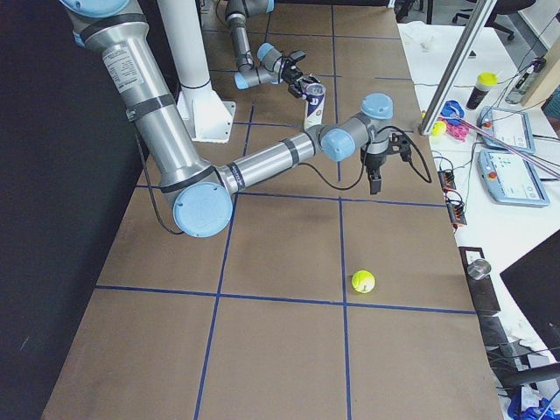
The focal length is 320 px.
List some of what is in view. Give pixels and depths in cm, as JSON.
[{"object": "spare tennis ball on desk", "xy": [438, 128], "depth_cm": 154.9}, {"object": "orange black circuit board", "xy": [446, 177], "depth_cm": 138.6}, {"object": "aluminium frame post", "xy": [479, 14], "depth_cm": 102.3}, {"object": "cup with yellow lid", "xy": [485, 80], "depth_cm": 156.2}, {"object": "small metal cup", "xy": [479, 269], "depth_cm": 108.2}]
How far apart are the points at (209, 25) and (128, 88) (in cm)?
166.2
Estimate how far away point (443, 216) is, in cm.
118.7
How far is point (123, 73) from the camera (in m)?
0.56
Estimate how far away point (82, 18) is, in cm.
52.3
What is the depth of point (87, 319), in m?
0.98
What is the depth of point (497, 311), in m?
1.05
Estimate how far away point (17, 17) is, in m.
0.72
